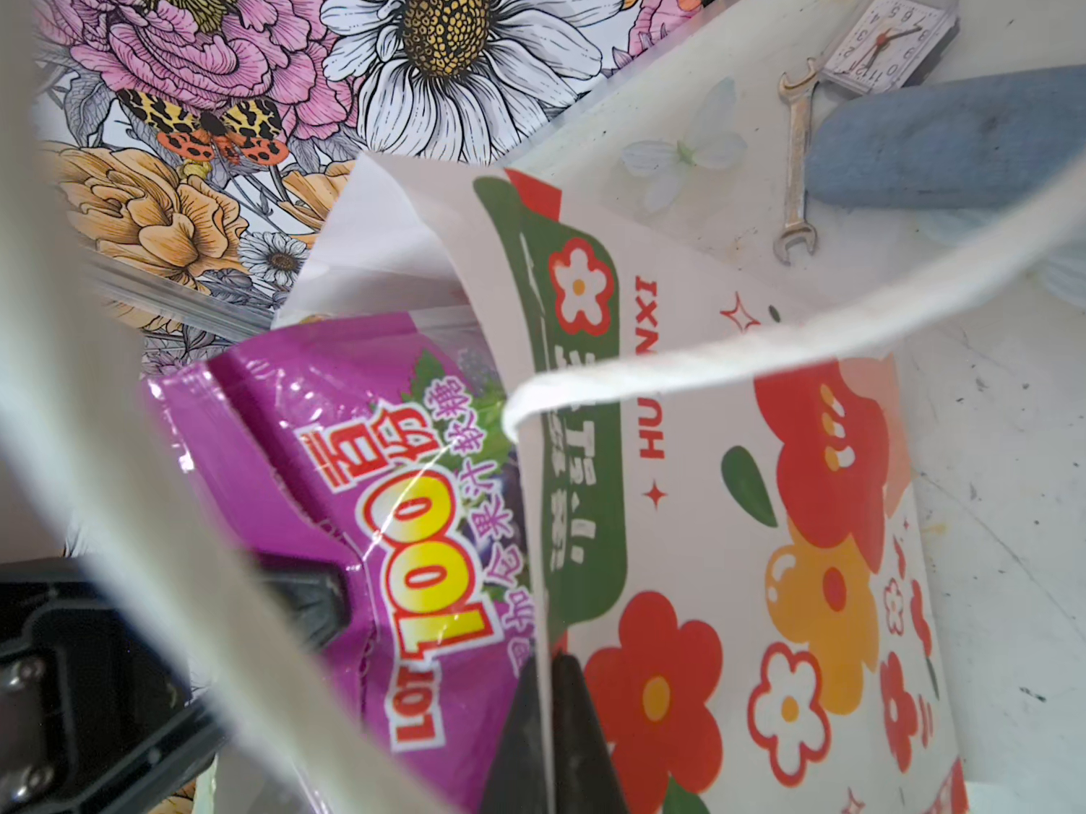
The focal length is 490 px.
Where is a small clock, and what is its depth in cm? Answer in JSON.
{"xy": [903, 24], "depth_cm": 30.2}
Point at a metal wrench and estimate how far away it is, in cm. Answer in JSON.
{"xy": [797, 94], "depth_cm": 36.1}
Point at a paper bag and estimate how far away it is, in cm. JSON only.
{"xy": [725, 530], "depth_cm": 14.2}
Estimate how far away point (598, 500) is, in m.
0.114
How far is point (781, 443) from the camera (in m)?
0.170
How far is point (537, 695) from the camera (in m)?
0.075
